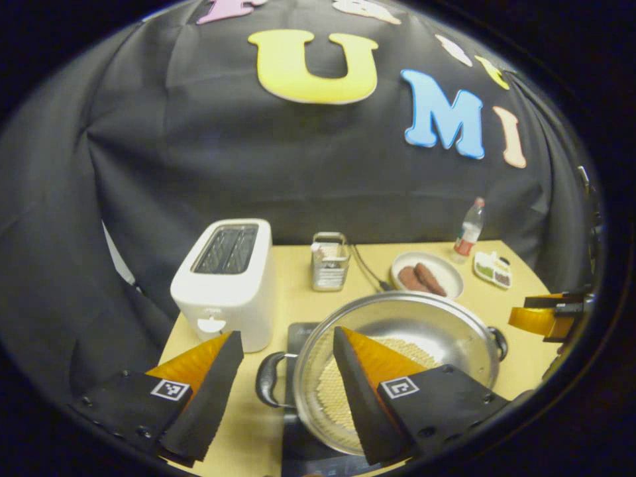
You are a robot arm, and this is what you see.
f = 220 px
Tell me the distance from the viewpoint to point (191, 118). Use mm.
321 mm

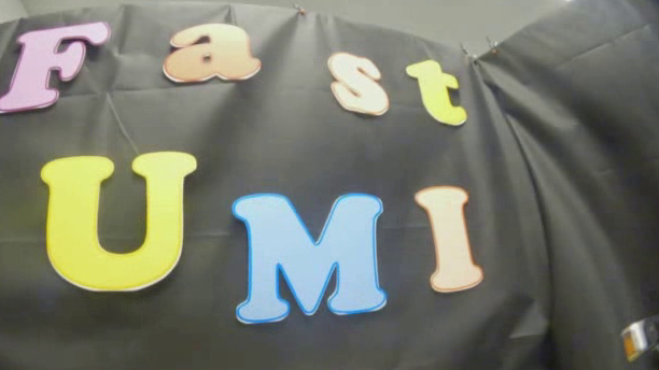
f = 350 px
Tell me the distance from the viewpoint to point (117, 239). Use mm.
535 mm

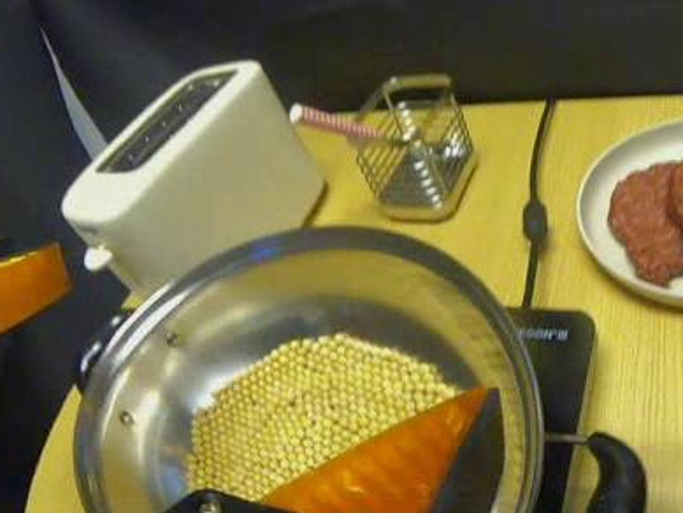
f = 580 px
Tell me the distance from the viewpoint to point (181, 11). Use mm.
631 mm

